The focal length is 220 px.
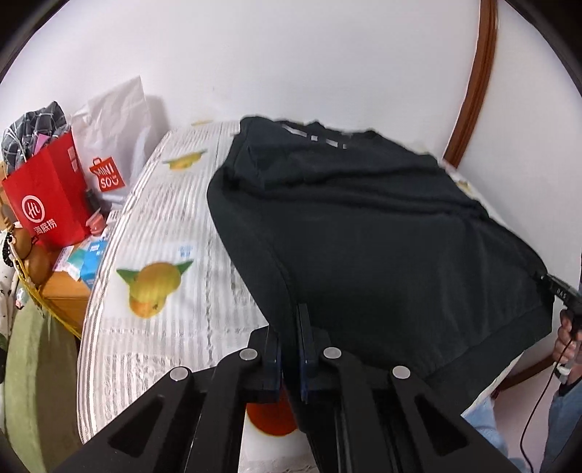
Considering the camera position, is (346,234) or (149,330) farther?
(346,234)

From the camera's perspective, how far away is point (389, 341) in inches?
5.60

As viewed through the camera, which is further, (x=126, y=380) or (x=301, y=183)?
(x=301, y=183)

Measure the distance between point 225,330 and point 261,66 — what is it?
1.839ft

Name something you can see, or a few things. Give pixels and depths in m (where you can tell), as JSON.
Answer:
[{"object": "red bag", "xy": [47, 196]}, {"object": "tabletop", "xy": [163, 218], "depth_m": 0.238}, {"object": "white Miniso bag", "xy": [112, 145], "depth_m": 0.328}]

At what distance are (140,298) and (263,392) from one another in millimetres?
164

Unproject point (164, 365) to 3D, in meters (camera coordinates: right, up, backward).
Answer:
(-0.094, -0.086, -0.134)

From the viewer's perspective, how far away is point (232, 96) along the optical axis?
44.7cm

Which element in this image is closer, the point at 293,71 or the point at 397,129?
the point at 293,71

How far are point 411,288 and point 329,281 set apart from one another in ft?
0.247

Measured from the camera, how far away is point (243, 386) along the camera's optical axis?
63 mm

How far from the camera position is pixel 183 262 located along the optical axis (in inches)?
7.92

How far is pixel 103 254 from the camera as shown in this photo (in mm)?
189

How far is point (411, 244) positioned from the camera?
0.645ft

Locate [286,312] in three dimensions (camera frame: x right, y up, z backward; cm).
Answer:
(-0.2, -2.9, -10.5)

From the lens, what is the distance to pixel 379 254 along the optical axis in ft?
0.606

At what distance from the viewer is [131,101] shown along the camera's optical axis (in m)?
0.313

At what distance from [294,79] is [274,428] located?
641 millimetres
